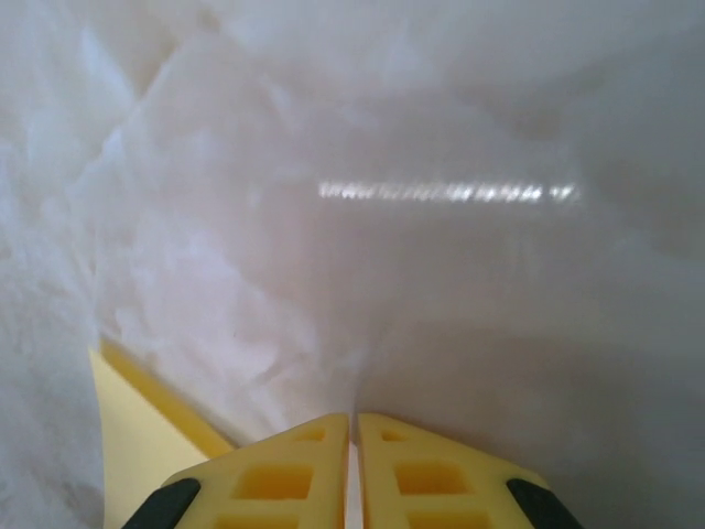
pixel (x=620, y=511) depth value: 69 mm
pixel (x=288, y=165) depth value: 85 mm
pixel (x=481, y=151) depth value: 66 mm
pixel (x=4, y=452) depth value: 230 mm
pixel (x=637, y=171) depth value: 57 mm
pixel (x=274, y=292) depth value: 96 mm
